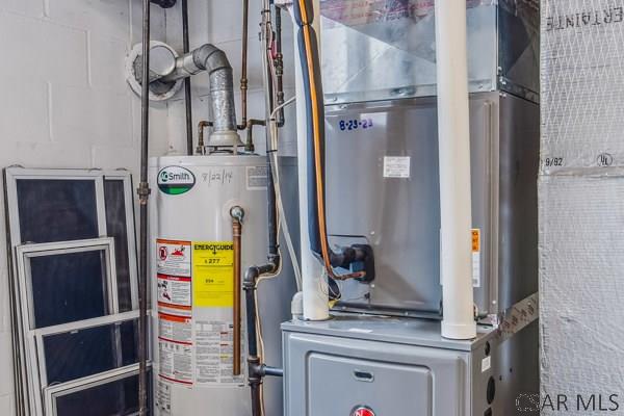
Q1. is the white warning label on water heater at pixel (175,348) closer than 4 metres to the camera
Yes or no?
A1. yes

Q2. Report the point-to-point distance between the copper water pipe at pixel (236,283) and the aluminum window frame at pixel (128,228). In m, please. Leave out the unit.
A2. 0.52

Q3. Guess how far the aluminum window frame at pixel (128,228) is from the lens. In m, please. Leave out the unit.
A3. 3.12

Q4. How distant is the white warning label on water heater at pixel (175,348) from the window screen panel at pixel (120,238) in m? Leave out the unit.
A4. 0.46

